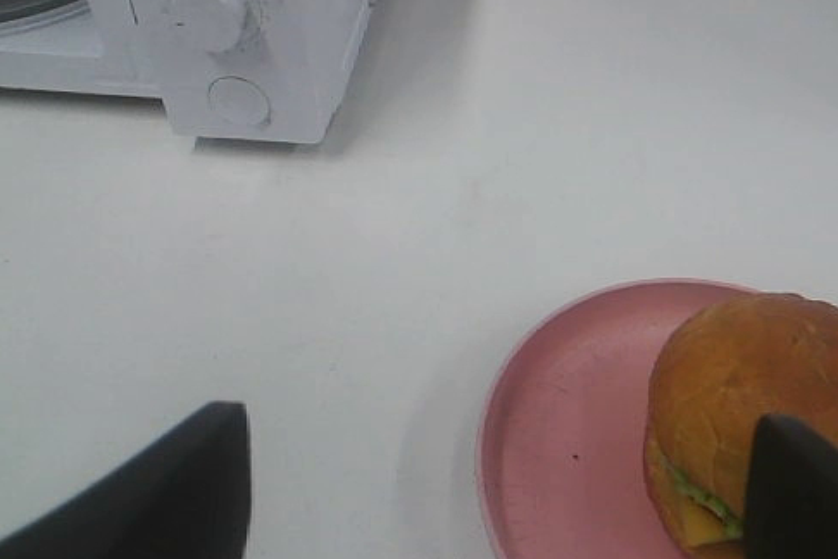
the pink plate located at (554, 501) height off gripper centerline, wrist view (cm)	down 16.7
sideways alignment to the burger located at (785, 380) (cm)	right 10.1
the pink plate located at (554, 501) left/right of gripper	right
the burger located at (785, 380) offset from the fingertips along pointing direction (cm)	16.6
